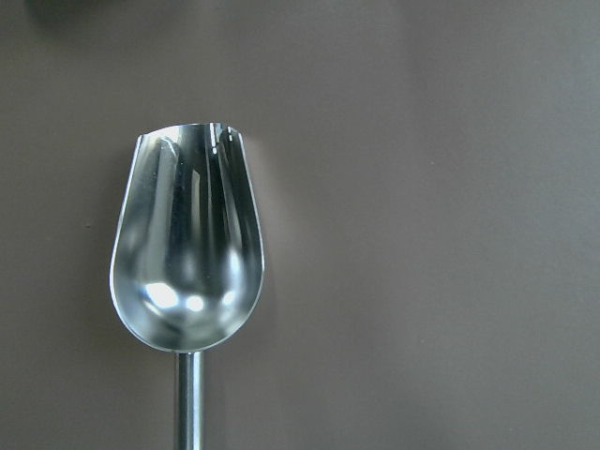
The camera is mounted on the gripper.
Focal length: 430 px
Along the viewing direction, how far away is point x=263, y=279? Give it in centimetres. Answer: 30.7 centimetres
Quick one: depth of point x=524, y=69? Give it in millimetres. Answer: 276 millimetres
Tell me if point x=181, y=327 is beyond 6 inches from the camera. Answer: yes
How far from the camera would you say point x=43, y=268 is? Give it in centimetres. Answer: 32.9 centimetres
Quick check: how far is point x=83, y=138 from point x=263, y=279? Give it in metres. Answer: 0.169 metres
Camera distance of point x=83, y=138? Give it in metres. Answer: 0.319 metres
